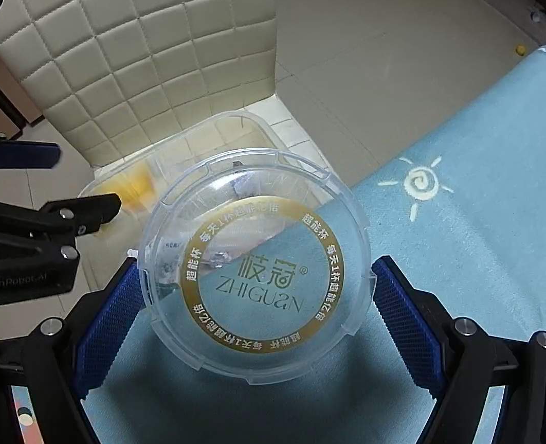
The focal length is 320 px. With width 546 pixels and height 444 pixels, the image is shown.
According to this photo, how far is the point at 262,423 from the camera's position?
0.137 meters

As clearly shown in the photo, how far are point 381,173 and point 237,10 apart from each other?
1.117 ft

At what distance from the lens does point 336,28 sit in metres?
1.316

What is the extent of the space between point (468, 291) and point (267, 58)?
46.9 cm

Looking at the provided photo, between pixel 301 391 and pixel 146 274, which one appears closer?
pixel 146 274

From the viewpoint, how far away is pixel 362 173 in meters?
1.050

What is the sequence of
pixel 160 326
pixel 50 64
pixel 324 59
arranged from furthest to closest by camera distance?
pixel 324 59, pixel 50 64, pixel 160 326

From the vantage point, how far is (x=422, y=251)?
16.5 centimetres

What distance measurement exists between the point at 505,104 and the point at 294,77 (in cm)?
111.7

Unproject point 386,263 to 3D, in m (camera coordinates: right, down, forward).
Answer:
(0.041, 0.016, 0.109)

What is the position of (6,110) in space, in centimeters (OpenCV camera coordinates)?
(-118.1, -44.8, 97.0)

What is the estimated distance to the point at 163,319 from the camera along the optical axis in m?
0.103

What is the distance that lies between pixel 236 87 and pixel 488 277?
1.620 feet

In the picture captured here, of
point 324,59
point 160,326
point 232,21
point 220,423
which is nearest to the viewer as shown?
point 160,326

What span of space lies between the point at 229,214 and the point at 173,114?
47.4cm

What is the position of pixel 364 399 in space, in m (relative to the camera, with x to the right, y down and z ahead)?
(0.047, 0.092, 0.140)

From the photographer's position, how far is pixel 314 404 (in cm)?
14.0

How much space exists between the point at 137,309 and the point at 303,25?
1.572 m

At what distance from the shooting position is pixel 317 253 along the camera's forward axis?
110 millimetres

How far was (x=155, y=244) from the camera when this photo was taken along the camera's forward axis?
10.6cm

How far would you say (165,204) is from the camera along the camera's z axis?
0.352 feet

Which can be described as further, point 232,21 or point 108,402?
point 232,21
